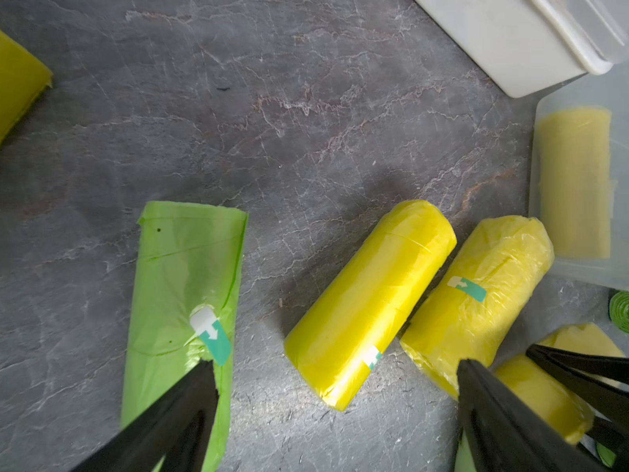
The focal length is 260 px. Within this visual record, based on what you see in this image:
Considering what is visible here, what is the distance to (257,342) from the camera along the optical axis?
0.181 metres

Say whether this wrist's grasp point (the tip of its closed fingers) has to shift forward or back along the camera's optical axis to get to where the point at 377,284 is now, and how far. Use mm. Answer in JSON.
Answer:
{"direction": "forward", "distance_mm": 64}

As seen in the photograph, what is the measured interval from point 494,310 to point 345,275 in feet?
0.362

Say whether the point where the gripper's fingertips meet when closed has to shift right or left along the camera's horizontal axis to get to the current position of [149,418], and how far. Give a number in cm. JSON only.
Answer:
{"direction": "left", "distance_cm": 4.8}

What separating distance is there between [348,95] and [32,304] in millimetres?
223

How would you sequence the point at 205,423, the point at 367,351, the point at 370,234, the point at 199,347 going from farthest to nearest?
the point at 370,234
the point at 367,351
the point at 199,347
the point at 205,423

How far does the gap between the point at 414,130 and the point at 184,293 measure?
0.658 ft

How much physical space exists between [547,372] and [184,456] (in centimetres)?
24.7

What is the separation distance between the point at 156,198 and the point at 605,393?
308mm

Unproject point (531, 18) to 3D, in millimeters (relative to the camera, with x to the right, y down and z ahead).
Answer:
(157, -147, 175)

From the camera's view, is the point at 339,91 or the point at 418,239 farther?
the point at 339,91

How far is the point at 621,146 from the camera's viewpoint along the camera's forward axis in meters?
0.185

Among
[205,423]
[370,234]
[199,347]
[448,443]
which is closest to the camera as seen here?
[205,423]

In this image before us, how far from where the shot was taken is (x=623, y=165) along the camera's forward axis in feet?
0.602

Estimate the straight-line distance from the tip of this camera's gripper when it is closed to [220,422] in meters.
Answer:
0.077

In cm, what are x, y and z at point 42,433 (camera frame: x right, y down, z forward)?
(-14.0, 9.6, 15.1)

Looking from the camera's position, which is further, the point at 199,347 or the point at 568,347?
the point at 568,347

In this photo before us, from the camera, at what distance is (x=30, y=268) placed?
148mm

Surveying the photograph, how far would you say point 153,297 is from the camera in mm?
125

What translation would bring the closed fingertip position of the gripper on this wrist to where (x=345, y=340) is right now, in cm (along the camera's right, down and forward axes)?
(1.1, 0.7, 5.4)

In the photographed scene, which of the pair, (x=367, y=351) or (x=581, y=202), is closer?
(x=367, y=351)

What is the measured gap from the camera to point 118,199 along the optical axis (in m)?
0.158

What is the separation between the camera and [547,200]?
0.785 feet

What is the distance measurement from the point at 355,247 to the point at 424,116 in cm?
12.4

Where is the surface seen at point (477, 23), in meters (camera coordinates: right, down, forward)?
(0.132, -0.160, 0.198)

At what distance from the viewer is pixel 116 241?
0.158m

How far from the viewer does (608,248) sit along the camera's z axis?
19.3 cm
